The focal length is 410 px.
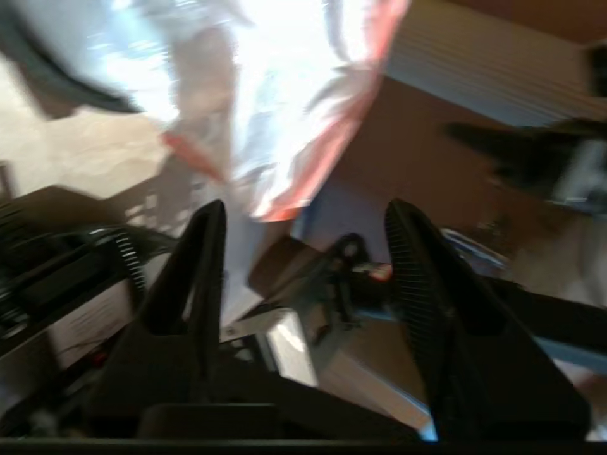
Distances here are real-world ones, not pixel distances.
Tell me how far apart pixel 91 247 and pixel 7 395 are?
18.9 centimetres

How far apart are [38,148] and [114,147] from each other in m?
0.139

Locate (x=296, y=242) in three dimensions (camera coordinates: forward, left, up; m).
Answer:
(1.576, 0.033, -0.056)

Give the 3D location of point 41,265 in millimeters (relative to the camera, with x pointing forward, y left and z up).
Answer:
(478, 322, -47)

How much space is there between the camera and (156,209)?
88.5 centimetres

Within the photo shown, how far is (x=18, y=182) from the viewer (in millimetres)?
583

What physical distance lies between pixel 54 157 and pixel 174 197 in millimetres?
321

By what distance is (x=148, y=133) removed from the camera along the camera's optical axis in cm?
76.0

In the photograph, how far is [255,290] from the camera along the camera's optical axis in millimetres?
1542

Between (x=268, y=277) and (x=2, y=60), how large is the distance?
111.2 cm

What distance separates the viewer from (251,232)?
1.316 metres

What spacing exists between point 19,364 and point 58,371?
0.064m

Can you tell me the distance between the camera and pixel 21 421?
18.20 inches

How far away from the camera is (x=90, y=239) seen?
518mm

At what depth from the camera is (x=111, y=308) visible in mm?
502

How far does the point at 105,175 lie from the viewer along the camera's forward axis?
0.719m

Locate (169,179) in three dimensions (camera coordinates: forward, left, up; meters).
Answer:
(0.873, 0.291, 0.105)
